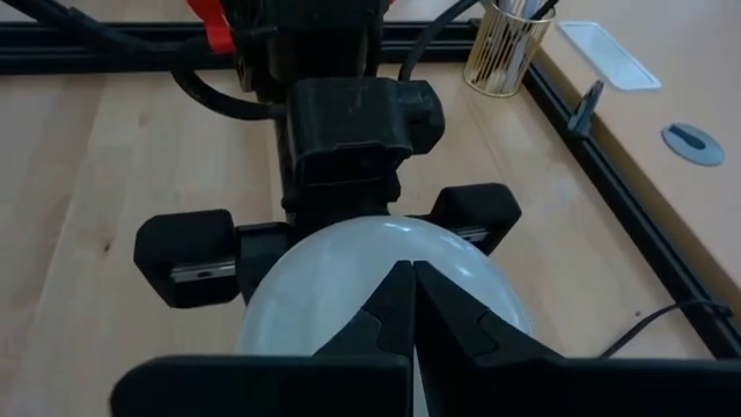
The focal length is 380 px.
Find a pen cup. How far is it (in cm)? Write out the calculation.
Position in the image: (511, 34)
Endpoints: (477, 37), (535, 52)
Size in the image = sqrt((535 - 477)^2 + (52 - 37)^2) = 60 px
Real size ≈ 7.4 cm
Distance = focal length * real size / size in the image = 380 * 7.4 / 60 = 46.9 cm
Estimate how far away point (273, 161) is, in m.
0.38
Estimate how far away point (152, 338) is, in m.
0.27
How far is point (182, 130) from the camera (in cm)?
38.5
